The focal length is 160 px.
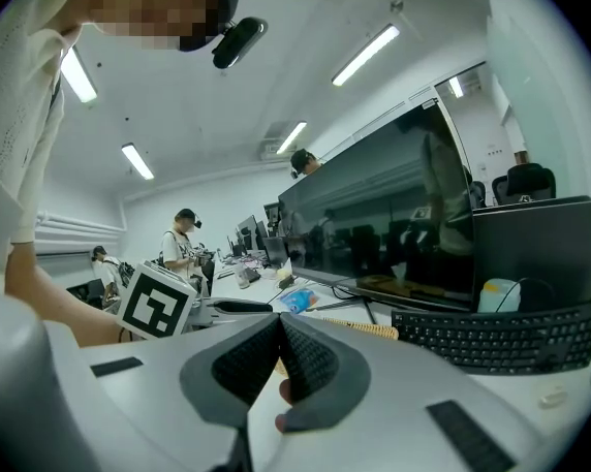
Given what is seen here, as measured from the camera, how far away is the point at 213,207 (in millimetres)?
3774

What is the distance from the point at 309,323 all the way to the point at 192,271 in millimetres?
1520

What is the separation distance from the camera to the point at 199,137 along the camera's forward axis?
2.691m

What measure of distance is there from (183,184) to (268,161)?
2426 mm

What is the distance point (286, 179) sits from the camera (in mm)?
4777

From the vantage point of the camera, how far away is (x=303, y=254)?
0.606 meters

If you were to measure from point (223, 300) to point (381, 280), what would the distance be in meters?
0.328

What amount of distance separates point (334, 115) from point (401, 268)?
12.028 ft

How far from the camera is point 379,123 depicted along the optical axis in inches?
86.74

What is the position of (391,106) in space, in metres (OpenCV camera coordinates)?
(1.588, -2.075, 1.900)

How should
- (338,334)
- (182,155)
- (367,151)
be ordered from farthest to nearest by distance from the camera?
(182,155) > (367,151) > (338,334)

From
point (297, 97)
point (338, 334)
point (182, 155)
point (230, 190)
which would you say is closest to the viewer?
point (338, 334)

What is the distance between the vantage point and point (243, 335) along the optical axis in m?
0.069

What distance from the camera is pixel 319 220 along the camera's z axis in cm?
48.2

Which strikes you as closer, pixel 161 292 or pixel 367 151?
pixel 161 292

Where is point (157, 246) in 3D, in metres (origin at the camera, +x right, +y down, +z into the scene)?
(-3.467, 0.266, 3.091)

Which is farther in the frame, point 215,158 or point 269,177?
point 269,177

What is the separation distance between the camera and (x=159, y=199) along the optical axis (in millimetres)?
3141

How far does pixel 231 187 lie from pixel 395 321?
4.513 meters

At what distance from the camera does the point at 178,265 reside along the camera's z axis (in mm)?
1128

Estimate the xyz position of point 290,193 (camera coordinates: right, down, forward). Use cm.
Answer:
(-1.7, -16.5, 59.4)

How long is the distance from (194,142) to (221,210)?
182.1 cm
